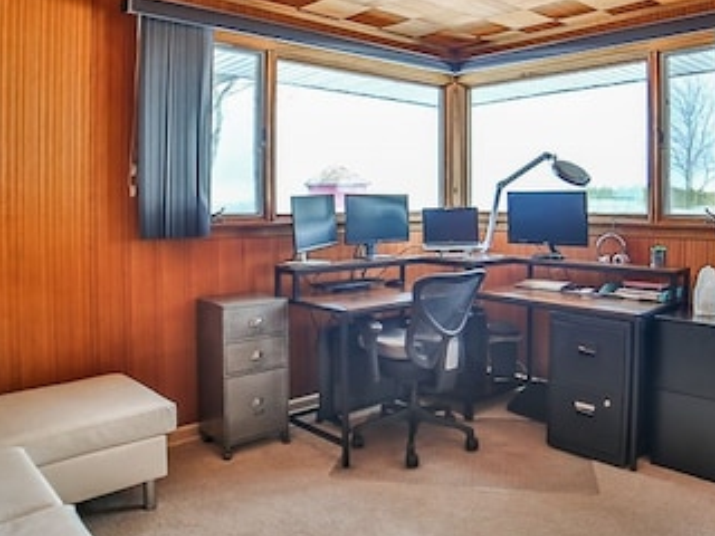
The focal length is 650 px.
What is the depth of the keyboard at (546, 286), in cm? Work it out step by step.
Opposite edges: (517, 283), (568, 287)
True size ≈ 32.8 cm
Apparent size = √((568 − 517)² + (287 − 283)²) = 51 px
Distance = focal length × true size ÷ apparent size = 650 × 32.8 ÷ 51 = 418.0 cm
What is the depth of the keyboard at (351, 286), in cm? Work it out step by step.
Opposite edges: (316, 289), (381, 281)
True size ≈ 41.0 cm
Apparent size = √((381 − 316)² + (289 − 281)²) = 65 px
Distance = focal length × true size ÷ apparent size = 650 × 41.0 ÷ 65 = 410.0 cm
